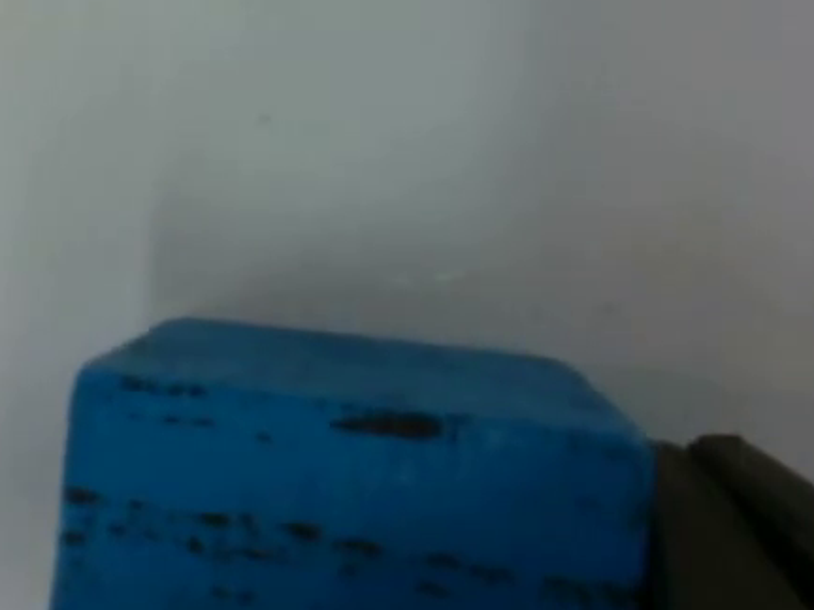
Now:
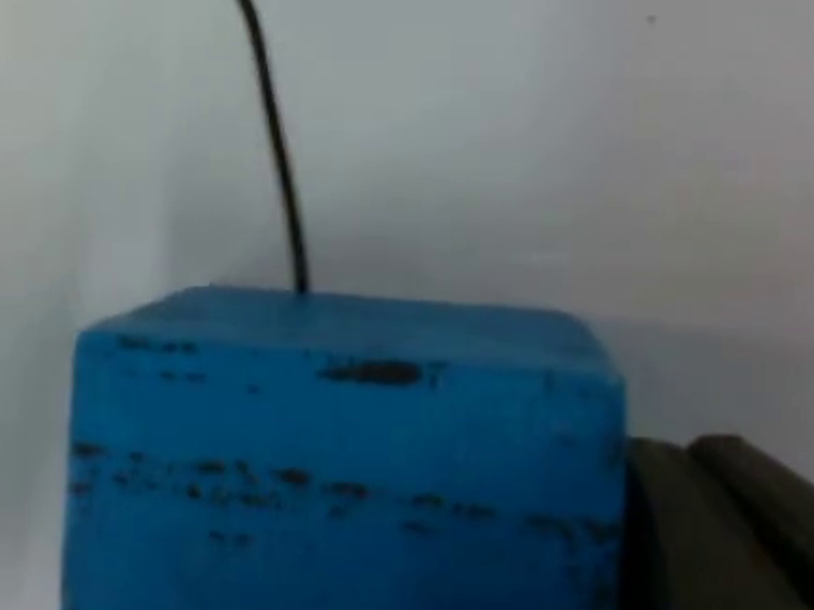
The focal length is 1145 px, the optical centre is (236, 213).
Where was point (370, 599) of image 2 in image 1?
out of view
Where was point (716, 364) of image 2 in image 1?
hidden
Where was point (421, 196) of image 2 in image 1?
[58, 283]
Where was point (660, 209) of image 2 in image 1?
[274, 299]
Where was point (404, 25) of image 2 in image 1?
[45, 116]
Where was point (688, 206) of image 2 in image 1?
[299, 296]
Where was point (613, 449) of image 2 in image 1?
on the gripper
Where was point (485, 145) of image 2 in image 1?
[118, 234]
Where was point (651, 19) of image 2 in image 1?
[268, 118]
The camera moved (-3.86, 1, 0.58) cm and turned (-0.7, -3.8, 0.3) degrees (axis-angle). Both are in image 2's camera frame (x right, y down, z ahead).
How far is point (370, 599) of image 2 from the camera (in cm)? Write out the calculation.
Match in image 1: out of view, so can't triangulate
Estimated depth ≈ 10.3 cm
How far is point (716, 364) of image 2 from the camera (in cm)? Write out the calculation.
Match in image 1: hidden, so can't triangulate
Estimated depth ≈ 14.5 cm
